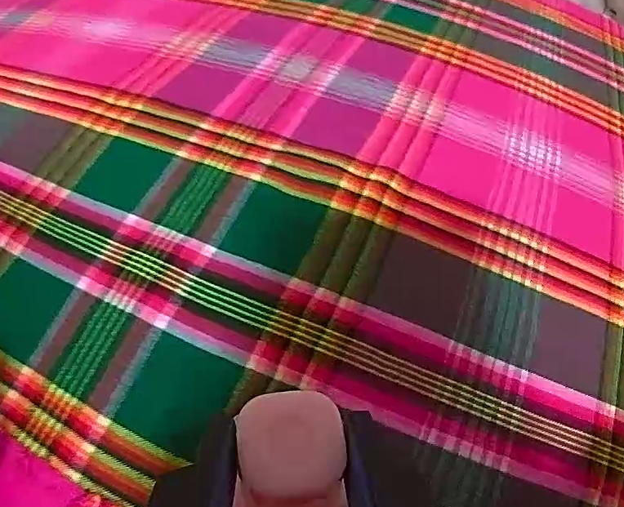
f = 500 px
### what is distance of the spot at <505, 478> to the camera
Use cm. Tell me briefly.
The spot at <505, 478> sits 14.6 cm from the camera.

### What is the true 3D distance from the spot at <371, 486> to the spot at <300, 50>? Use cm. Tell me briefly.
From the spot at <371, 486> to the spot at <300, 50> it is 25.1 cm.

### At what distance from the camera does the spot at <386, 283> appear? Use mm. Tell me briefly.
Seen from the camera, the spot at <386, 283> lies at a depth of 188 mm.

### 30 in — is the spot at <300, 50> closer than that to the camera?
yes

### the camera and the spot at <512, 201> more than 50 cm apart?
no

